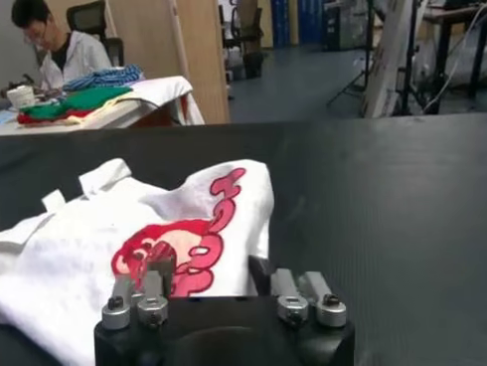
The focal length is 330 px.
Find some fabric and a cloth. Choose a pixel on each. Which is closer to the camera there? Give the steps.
Fabric: pixel (116, 77), depth ≈ 119.2 cm
Cloth: pixel (37, 270), depth ≈ 25.8 cm
Comparison: 25.8 < 119.2
Answer: cloth
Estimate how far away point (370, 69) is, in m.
2.658
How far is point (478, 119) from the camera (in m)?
0.416
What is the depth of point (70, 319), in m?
0.245
